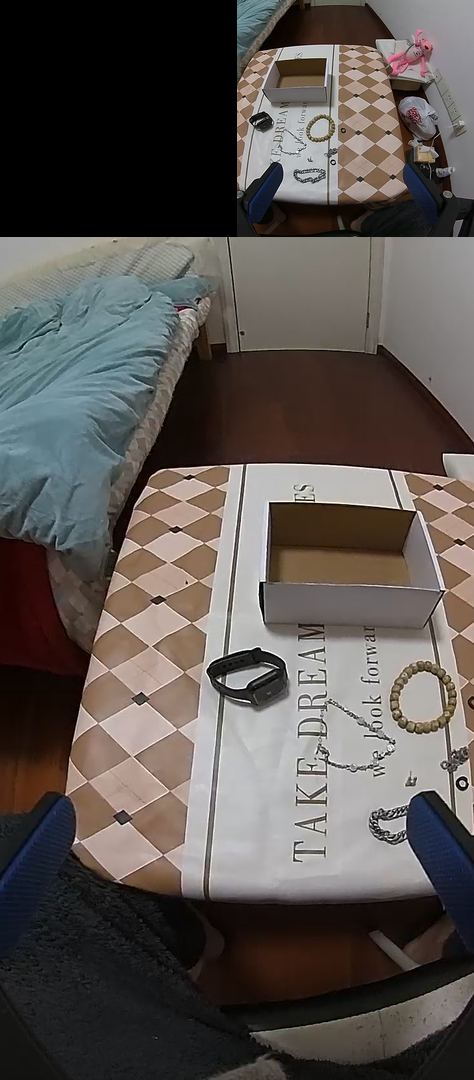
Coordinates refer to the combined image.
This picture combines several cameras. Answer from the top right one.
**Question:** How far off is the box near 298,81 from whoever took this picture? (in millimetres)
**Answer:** 435

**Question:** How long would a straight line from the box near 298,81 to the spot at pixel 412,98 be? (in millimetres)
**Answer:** 737

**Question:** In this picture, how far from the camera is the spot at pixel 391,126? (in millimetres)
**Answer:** 401

